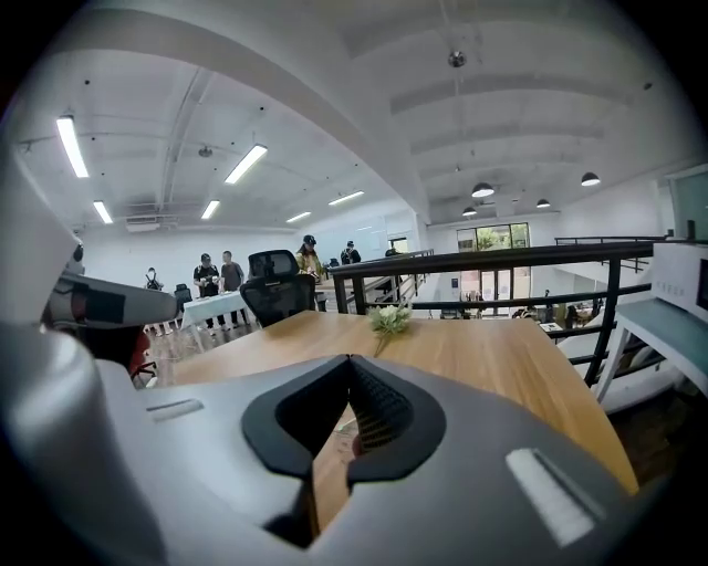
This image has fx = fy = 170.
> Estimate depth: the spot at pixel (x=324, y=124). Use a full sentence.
In camera coordinates, the spot at pixel (x=324, y=124) has a depth of 1.08 metres.
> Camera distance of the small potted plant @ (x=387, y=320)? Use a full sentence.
The picture puts the small potted plant @ (x=387, y=320) at a depth of 0.66 metres.
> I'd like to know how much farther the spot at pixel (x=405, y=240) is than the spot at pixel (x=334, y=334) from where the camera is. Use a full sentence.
The difference in camera distance, the spot at pixel (x=405, y=240) minus the spot at pixel (x=334, y=334), is 4.73 metres.
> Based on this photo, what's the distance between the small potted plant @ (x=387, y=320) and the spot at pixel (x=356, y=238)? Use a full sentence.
The direct distance between the small potted plant @ (x=387, y=320) and the spot at pixel (x=356, y=238) works out to 5.55 metres.
